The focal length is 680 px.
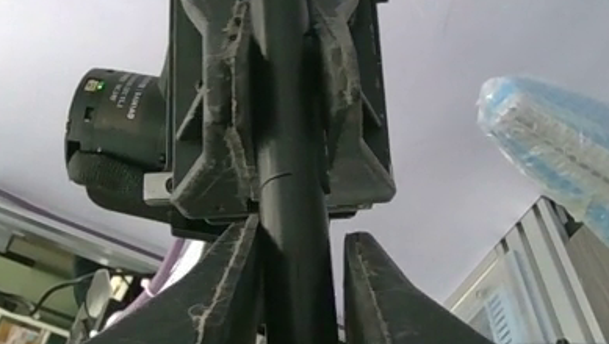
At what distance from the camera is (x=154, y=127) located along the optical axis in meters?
0.29

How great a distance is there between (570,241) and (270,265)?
2.101ft

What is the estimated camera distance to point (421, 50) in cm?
67.4

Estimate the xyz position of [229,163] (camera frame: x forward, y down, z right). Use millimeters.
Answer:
(163, -2, -18)

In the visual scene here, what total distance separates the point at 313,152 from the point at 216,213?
6.9cm

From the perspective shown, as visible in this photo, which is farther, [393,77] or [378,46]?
[393,77]

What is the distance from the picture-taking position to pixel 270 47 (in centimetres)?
14.3

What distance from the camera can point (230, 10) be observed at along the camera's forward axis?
0.18 m

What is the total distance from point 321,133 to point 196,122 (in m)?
0.07

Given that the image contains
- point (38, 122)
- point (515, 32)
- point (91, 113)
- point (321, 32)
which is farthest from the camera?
point (38, 122)

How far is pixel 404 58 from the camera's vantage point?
67.9 centimetres

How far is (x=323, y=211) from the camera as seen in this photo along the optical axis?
134 mm

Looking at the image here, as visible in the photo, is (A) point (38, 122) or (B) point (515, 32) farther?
(A) point (38, 122)

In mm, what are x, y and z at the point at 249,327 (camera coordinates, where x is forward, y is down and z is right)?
(111, 25, -9)

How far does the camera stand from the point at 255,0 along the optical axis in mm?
150

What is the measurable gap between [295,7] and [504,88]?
1.299 ft

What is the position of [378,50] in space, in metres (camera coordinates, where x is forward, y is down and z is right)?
(0.228, -0.041, 0.025)

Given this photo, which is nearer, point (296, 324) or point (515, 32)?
point (296, 324)

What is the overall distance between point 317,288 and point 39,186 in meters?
0.73

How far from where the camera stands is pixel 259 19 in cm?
14.8

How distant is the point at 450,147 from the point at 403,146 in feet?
0.17

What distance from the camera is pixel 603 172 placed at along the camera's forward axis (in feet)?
1.69

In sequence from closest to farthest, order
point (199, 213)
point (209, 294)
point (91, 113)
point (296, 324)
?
1. point (209, 294)
2. point (296, 324)
3. point (199, 213)
4. point (91, 113)
